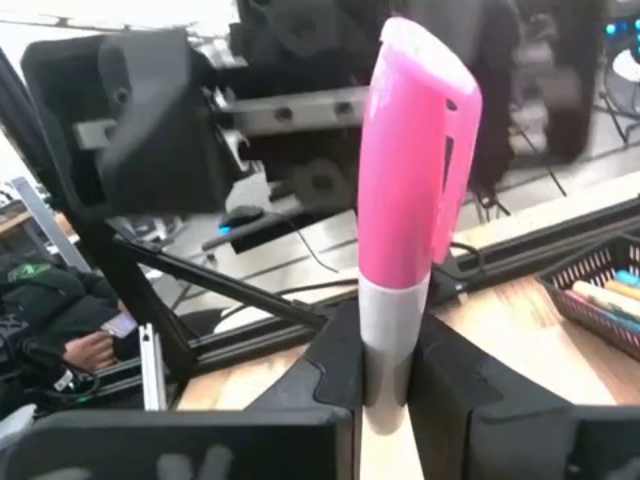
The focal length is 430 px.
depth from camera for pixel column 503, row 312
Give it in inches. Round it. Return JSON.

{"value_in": 19}

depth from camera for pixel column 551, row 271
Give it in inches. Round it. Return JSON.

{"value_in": 18}

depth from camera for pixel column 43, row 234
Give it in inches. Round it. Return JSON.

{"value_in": 147}

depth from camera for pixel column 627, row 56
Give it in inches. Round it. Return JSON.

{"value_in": 104}

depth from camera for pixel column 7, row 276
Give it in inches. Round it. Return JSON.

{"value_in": 30}

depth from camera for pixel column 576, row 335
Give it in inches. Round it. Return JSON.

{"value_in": 16}

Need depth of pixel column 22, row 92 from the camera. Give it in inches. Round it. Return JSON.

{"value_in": 20}

